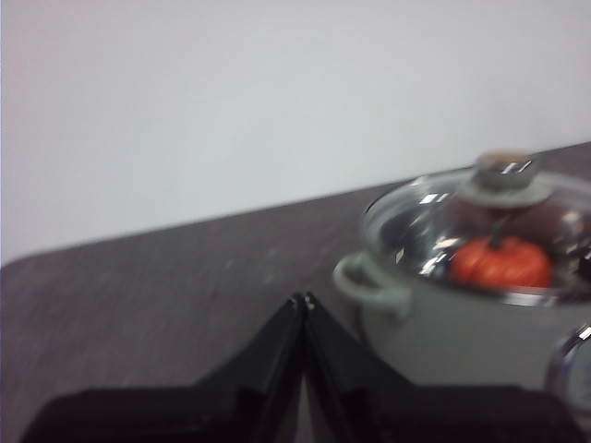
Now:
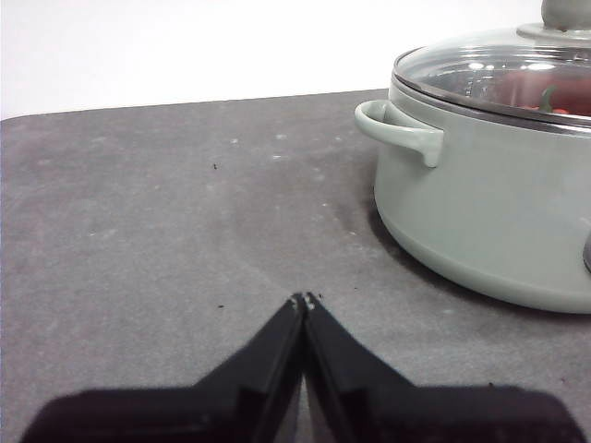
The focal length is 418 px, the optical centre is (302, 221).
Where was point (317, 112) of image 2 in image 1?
[302, 222]
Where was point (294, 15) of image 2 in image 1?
[272, 138]
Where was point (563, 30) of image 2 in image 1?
[497, 191]
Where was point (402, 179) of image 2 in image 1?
[382, 323]
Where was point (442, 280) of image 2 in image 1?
hidden
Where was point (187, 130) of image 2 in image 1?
[184, 256]
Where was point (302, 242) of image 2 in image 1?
hidden
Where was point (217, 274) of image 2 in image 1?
hidden
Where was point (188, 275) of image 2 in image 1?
hidden
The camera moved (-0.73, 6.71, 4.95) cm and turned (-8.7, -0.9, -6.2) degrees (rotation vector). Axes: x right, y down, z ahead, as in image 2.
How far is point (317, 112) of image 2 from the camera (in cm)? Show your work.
In image 1: (302, 222)
Lens distortion: small
With the camera's turn undone = (302, 222) rotated by (8.7, 0.9, 6.2) degrees = (312, 159)
Parallax in y = 159 - 112 = 47 px
Pixels from centre = 159 - 221 = -62 px
Depth = (focal length * move down - pixels from centre * move ahead) / parallax = (418 * 6.71 - (-62) * 4.95) / 47 = (2804.78 - (-306.9)) / 47 = 3111.68 / 47 = 66.2 cm
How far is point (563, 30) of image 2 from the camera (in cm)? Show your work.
In image 1: (497, 191)
Lens distortion: small
With the camera's turn undone = (497, 191) rotated by (8.7, 0.9, 6.2) degrees = (515, 148)
Parallax in y = 148 - 30 = 118 px
Pixels from centre = 148 - 221 = -73 px
Depth = (focal length * move down - pixels from centre * move ahead) / parallax = (418 * 6.71 - (-73) * 4.95) / 118 = (2804.78 - (-361.35)) / 118 = 3166.13 / 118 = 26.8 cm
